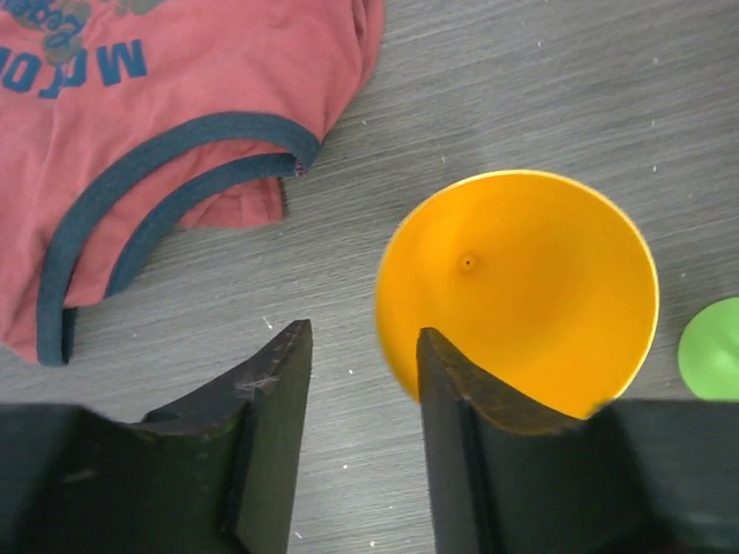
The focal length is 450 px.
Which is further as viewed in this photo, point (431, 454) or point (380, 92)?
point (380, 92)

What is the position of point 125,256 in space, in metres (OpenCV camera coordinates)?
(-0.153, -0.014, 0.281)

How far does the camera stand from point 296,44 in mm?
259

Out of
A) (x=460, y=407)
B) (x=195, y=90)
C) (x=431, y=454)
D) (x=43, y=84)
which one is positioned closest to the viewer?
(x=460, y=407)

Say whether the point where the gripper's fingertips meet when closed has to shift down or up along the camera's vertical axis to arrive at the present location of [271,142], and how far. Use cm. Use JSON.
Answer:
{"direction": "up", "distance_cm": 9.3}

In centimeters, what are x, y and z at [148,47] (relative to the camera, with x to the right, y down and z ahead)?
(-13.5, -14.1, 27.3)

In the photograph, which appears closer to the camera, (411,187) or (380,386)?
(411,187)

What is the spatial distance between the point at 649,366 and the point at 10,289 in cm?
40.6

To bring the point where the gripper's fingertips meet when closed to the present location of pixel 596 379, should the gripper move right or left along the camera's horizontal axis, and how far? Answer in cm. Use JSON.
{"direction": "right", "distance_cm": 7.8}

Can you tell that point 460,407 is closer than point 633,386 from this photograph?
Yes

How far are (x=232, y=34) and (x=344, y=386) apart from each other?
236mm

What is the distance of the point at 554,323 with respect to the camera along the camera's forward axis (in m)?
0.17

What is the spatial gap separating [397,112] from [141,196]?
0.539 ft

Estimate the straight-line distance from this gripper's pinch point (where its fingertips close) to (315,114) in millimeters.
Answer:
156

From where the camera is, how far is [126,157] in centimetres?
26.0

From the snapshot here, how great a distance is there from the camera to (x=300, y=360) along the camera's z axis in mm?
136

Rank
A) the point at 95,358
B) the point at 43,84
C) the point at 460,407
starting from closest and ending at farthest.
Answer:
1. the point at 460,407
2. the point at 43,84
3. the point at 95,358

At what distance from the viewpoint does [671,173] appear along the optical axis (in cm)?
27.7

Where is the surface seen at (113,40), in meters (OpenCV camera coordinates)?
(-0.157, -0.146, 0.275)

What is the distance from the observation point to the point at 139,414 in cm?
33.7

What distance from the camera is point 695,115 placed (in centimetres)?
27.1

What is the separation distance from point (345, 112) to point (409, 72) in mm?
47

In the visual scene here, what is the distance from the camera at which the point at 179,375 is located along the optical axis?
0.33m

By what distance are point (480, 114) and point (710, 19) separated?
0.14 metres

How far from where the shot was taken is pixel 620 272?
5.57 inches

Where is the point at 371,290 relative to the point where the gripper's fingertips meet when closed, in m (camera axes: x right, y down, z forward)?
(0.003, -0.009, 0.157)

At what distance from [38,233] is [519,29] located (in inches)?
12.10
